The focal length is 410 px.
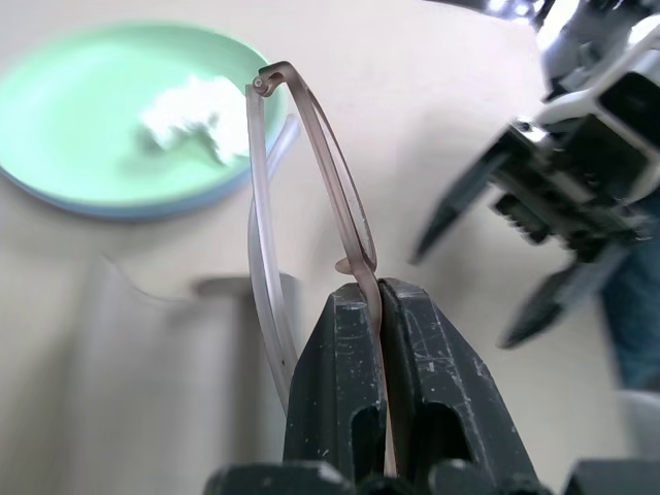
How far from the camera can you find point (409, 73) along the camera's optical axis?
37.9 centimetres

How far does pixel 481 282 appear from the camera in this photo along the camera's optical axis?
0.868ft

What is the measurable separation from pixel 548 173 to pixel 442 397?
16.6 centimetres

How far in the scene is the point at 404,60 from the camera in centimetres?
38.8

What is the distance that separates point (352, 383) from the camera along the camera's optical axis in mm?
64

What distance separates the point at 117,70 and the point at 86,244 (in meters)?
0.16

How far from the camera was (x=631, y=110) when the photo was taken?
169 millimetres

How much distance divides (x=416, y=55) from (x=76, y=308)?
0.36 metres

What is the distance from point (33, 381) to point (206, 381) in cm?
8.3

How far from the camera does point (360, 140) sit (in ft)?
1.06

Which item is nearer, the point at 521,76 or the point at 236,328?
the point at 236,328

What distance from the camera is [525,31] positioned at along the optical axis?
1.486ft

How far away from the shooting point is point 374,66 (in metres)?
0.38

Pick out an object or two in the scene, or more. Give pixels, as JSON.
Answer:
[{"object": "glasses", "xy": [260, 205]}]

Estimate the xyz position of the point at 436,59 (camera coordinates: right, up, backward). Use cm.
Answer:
(10.6, 18.8, -39.8)

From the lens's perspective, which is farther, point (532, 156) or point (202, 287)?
point (202, 287)

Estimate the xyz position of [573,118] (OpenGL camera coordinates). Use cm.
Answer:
(11.5, 6.2, -18.8)

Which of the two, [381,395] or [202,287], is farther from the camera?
[202,287]
